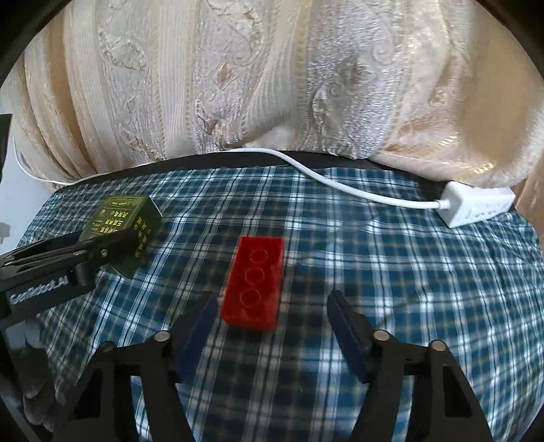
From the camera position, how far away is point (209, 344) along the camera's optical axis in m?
0.125

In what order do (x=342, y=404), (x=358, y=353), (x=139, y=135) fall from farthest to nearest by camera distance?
(x=139, y=135), (x=342, y=404), (x=358, y=353)

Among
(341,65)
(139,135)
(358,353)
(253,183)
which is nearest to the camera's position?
(358,353)

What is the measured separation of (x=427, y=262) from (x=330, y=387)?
5.15 inches

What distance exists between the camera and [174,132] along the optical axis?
268 millimetres

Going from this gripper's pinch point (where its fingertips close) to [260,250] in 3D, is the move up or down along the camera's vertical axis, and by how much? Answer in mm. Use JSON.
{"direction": "up", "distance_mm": 29}

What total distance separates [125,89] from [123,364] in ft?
1.151

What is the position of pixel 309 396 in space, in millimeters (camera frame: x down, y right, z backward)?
(94, 22, -98)

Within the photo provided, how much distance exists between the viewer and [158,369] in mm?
54

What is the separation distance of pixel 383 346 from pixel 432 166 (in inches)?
8.67

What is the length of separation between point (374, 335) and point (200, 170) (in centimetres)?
28.5

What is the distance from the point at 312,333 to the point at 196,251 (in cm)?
12.0

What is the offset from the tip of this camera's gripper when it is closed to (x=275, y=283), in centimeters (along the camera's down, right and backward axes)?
(-0.9, 0.0, 0.0)

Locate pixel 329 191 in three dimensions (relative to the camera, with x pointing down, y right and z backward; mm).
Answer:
(-51, 62, -219)

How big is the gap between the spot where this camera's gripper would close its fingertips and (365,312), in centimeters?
6.5

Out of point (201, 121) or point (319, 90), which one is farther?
point (201, 121)

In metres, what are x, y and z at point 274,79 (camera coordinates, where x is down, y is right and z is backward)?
(-0.166, 0.001, -0.172)

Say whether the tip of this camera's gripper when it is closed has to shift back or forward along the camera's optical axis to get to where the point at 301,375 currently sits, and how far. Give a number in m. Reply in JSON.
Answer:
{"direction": "back", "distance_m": 0.022}

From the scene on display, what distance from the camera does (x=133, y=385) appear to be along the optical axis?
0.099 metres

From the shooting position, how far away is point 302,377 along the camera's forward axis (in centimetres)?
10.7

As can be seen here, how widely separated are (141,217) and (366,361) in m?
0.172

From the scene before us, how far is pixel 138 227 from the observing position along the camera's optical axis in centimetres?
14.0

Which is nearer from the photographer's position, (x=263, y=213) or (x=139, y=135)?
(x=263, y=213)

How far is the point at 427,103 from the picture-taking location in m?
0.171

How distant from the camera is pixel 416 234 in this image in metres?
0.170

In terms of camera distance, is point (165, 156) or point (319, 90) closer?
point (319, 90)

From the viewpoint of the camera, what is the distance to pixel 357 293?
141mm
